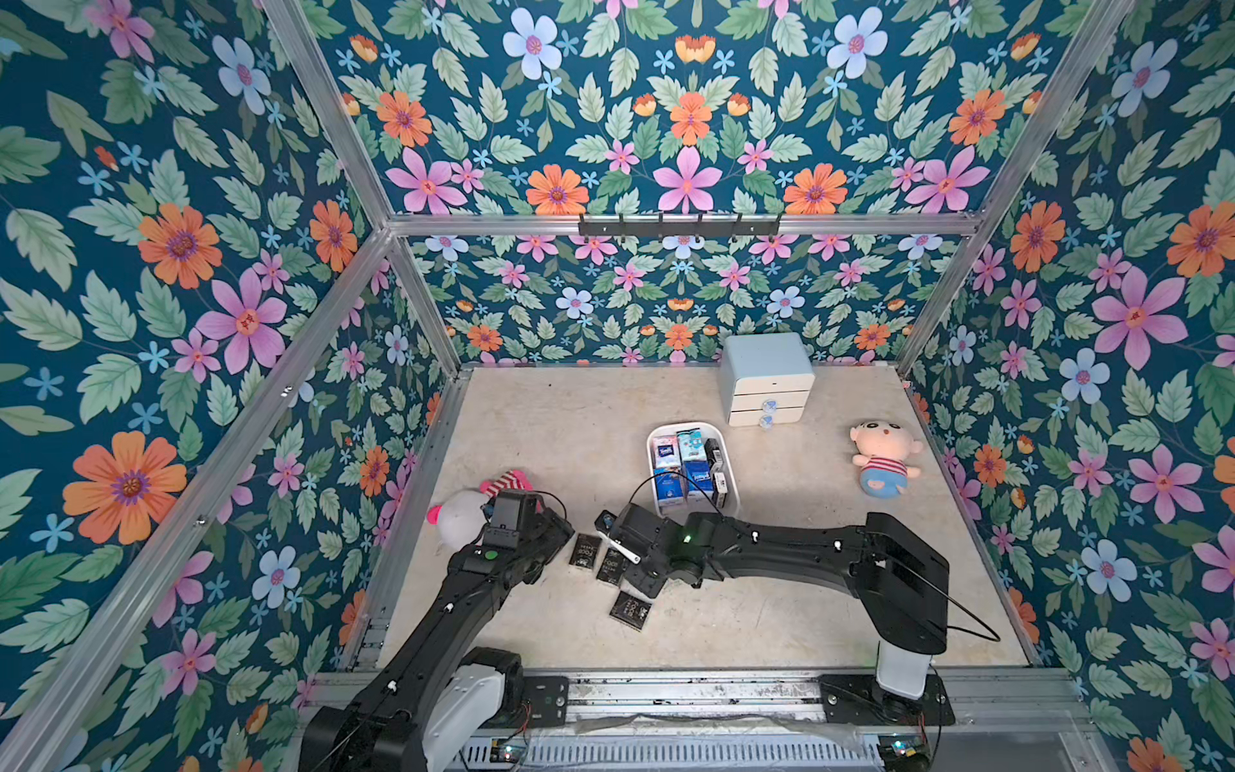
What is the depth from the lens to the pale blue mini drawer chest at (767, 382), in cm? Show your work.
Opposite edges: (765, 335), (769, 428)
Real span: about 21.0 cm
Span in the image = sqrt((769 - 765)^2 + (428 - 335)^2) = 93 px
Focal length: about 470 px
Distance from the camera = focal length * real span / span in the image = 470 * 21.0 / 93 = 106.1 cm
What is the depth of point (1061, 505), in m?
0.801
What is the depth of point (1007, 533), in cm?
91.8
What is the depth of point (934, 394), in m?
1.142
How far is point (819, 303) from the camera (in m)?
1.123
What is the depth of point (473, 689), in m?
0.593
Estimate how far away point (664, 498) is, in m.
0.921
